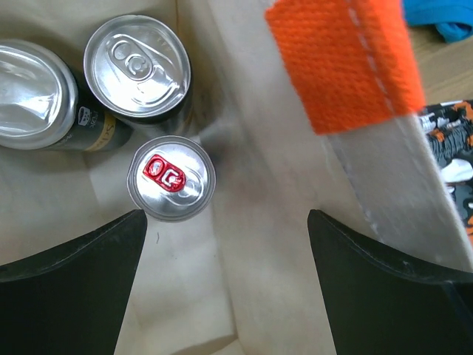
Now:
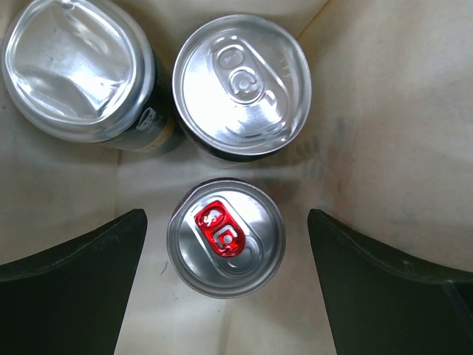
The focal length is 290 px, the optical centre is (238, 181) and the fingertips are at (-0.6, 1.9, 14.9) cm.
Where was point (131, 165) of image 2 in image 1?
[98, 165]
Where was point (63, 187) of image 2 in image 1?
[48, 193]
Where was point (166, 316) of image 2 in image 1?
[173, 274]
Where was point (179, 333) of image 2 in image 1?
[189, 284]
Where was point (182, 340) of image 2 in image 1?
[193, 289]
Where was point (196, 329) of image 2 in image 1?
[202, 276]
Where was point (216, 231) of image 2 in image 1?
[162, 176]
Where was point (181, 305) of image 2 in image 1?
[182, 262]
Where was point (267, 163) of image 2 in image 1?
[205, 123]
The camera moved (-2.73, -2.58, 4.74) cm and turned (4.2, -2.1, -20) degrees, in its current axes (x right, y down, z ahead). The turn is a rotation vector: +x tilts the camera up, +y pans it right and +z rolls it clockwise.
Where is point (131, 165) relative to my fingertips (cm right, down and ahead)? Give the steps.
Same point in image 1: (98, 165)
Lens distortion: small
Without the rotation = (98, 165) rotated by (-4.2, 2.1, 20) degrees = (122, 142)
Disparity in y = 142 - 165 = -23 px
Pixels from centre = 142 - 181 = -39 px
Depth = (focal length · move down - pixels from centre · move ahead) / disparity = (290 · (-2.58) - (-39) · 4.74) / (-23) = (-748.2 - (-184.86)) / (-23) = -563.34 / (-23) = 24.5 cm
Right of the camera = (x - centre x) · depth / focal length = (131 - 238) · 24.5 / 290 = -9.0 cm
Down from the camera = (y - centre y) · depth / focal length = (165 - 181) · 24.5 / 290 = -1.4 cm
Offset = (right, down, depth) - fingertips = (-9.0, -1.4, 24.5) - (-0.6, 1.9, 14.9) = (-8.4, -3.3, 9.6) cm
Is that point where the fingertips would close? no
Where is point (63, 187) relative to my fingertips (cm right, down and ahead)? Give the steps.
Same point in image 1: (48, 193)
Lens distortion: small
Without the rotation = (48, 193) rotated by (-4.2, 2.1, 20) degrees = (67, 151)
Disparity in y = 151 - 187 = -36 px
Pixels from centre = 151 - 181 = -30 px
Depth = (focal length · move down - pixels from centre · move ahead) / disparity = (290 · (-2.58) - (-30) · 4.74) / (-36) = (-748.2 - (-142.2)) / (-36) = -606 / (-36) = 16.8 cm
Right of the camera = (x - centre x) · depth / focal length = (63 - 238) · 16.8 / 290 = -10.1 cm
Down from the camera = (y - centre y) · depth / focal length = (187 - 181) · 16.8 / 290 = 0.3 cm
Offset = (right, down, depth) - fingertips = (-10.1, 0.3, 16.8) - (-0.6, 1.9, 14.9) = (-9.5, -1.6, 1.9) cm
Is that point where the fingertips would close? no
